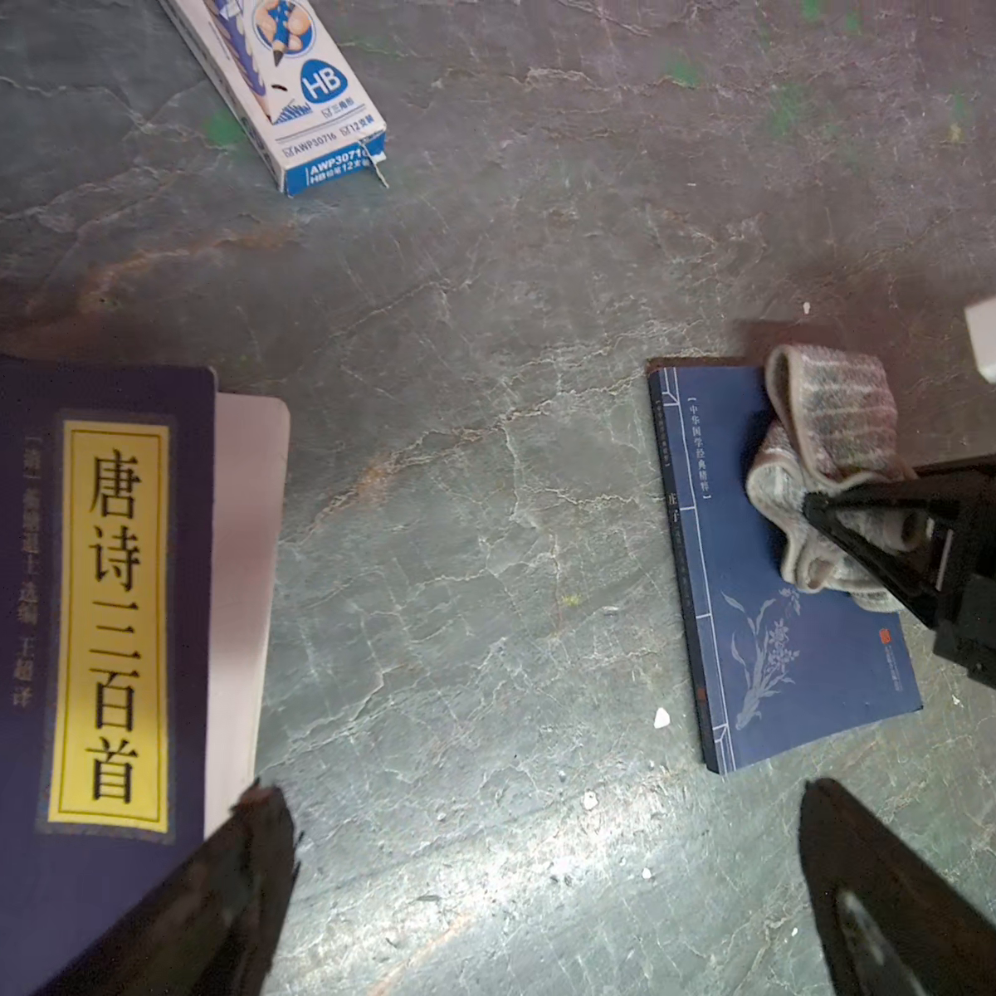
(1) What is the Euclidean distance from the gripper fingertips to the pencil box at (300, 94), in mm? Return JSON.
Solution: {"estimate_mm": 257}
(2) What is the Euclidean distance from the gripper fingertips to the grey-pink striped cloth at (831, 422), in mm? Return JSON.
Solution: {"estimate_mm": 248}
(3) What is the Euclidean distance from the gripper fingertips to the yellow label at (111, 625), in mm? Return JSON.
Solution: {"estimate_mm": 114}
